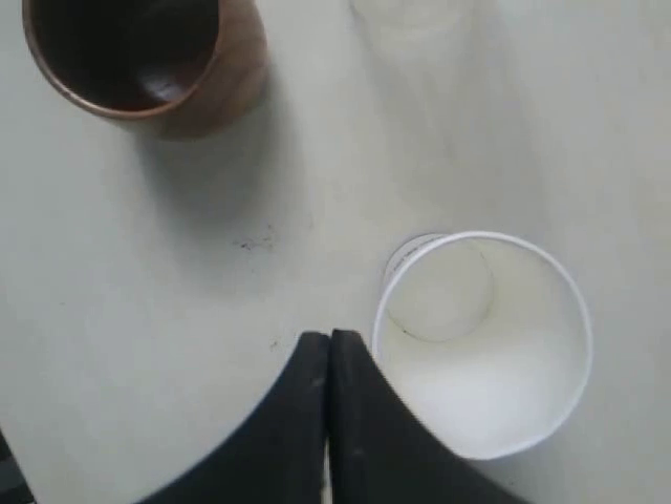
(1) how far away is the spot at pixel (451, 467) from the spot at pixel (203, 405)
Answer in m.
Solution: about 0.22 m
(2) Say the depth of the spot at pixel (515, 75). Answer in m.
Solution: about 0.24 m
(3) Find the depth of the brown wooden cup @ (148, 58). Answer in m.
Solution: about 0.23 m
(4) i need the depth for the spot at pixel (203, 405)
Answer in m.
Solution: about 0.26 m
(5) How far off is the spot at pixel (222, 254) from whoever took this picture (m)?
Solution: about 0.25 m
